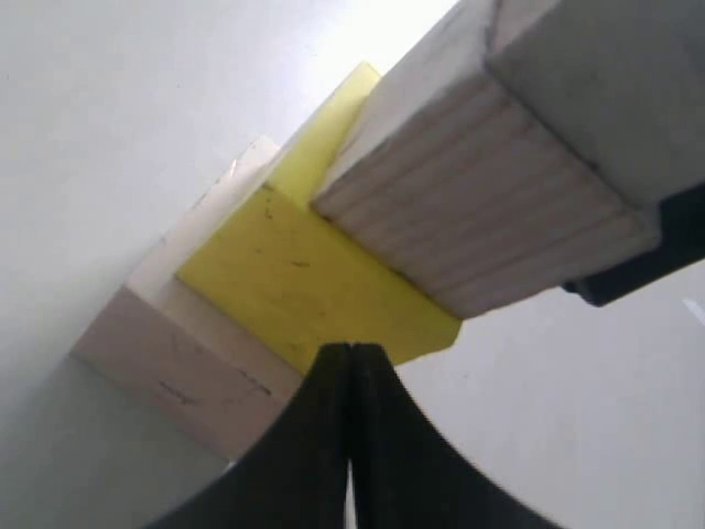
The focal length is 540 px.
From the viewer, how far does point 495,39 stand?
0.09 m

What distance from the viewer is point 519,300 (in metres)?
0.12

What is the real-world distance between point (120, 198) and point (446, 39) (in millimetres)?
177

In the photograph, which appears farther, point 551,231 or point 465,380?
point 465,380

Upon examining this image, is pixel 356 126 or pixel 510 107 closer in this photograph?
pixel 510 107

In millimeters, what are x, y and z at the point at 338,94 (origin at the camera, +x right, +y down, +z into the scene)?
(-3, -39, 145)

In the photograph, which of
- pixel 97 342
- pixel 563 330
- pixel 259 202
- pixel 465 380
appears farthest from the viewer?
pixel 563 330

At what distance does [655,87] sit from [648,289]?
0.47m

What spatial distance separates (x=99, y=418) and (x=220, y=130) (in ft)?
0.49

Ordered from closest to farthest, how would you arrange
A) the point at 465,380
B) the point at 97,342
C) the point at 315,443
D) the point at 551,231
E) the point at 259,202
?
the point at 315,443
the point at 551,231
the point at 259,202
the point at 97,342
the point at 465,380

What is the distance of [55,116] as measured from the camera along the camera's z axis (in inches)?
9.40

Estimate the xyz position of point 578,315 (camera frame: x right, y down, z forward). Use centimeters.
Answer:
(17.2, 5.7, 41.1)

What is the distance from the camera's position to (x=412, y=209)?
0.361ft

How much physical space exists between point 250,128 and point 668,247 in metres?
0.23

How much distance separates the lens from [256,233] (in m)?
0.13

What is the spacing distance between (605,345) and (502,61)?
388 millimetres

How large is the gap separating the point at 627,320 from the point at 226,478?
1.484ft

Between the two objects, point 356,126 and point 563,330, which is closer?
point 356,126

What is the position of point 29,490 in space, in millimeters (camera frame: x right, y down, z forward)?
(-109, 85, 185)

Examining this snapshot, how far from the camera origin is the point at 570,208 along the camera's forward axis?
0.10m

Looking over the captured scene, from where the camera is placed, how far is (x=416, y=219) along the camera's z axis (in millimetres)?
111

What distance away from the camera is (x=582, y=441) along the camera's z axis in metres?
0.36

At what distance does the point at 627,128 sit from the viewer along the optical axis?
8.5 cm
